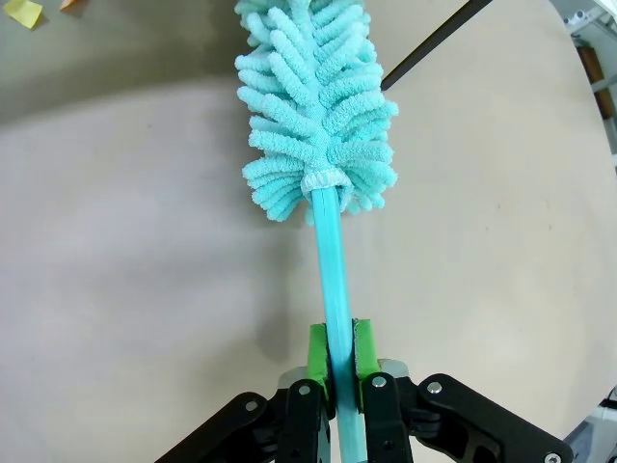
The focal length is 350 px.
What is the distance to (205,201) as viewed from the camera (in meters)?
0.20

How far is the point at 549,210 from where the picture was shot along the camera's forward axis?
29.6 cm

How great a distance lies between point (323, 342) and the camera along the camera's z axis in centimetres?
12.7

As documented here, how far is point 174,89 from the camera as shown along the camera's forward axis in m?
0.20

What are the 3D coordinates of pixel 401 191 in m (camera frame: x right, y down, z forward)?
(0.063, -0.033, 0.239)

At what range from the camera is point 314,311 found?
0.21 m

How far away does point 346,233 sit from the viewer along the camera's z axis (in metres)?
0.22

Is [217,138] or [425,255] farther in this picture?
[425,255]

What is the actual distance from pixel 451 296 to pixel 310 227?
122mm

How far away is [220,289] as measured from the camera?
19.7cm

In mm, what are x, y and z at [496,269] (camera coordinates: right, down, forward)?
(154, 26, 265)

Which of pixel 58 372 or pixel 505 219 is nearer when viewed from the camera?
pixel 58 372

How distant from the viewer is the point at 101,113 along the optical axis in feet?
0.59

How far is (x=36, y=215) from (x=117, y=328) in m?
0.09

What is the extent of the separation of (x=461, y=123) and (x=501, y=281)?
13.7cm

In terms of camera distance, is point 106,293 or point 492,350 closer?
point 106,293

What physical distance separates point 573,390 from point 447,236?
0.29 metres
